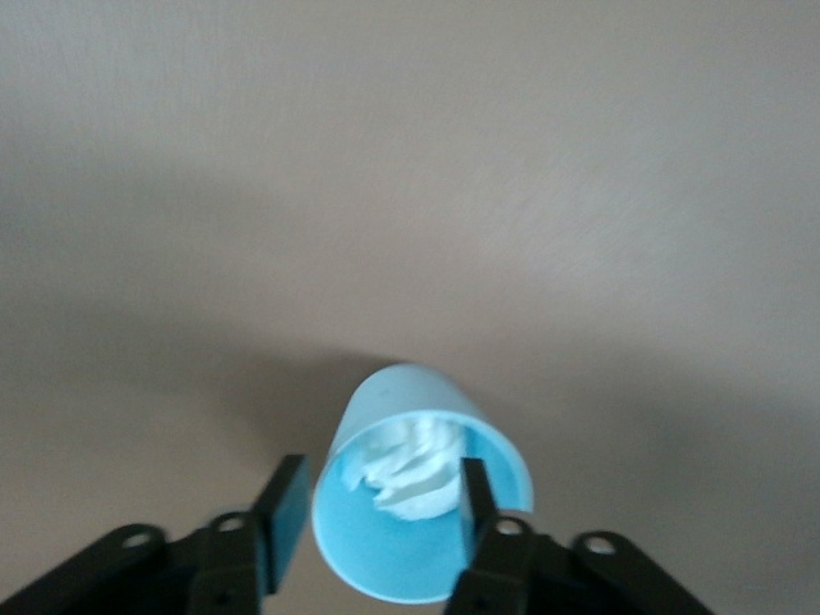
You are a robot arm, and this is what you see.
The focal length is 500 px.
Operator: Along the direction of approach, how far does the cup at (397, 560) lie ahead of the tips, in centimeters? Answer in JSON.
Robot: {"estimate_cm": 1.2}
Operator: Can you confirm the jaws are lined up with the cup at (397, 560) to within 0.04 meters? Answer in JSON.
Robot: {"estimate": true}
